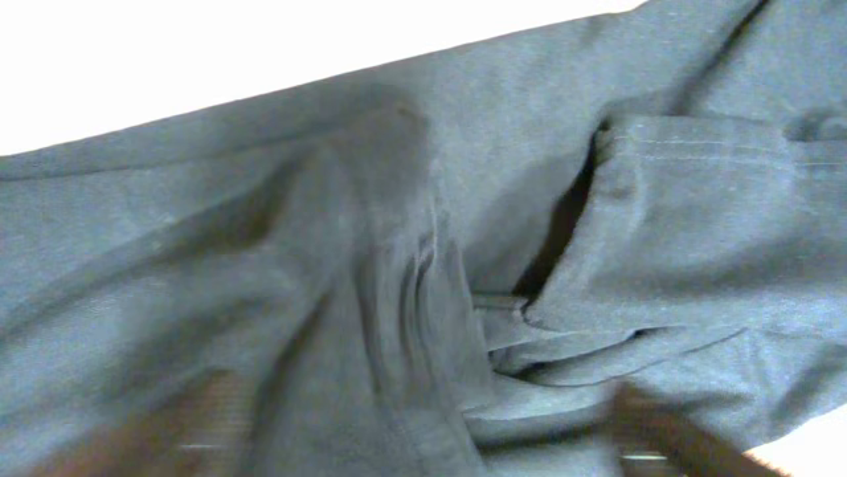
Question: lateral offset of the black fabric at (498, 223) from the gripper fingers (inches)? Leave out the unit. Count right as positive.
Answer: 1.3

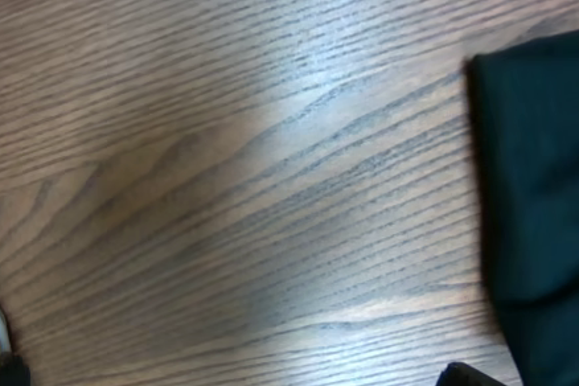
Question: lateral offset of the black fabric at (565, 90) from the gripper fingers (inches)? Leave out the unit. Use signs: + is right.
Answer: 6.3

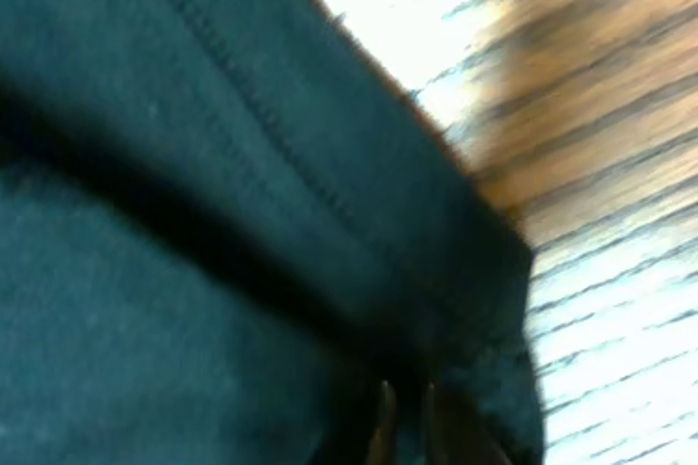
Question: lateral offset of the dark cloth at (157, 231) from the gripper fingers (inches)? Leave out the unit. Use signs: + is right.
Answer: -1.8

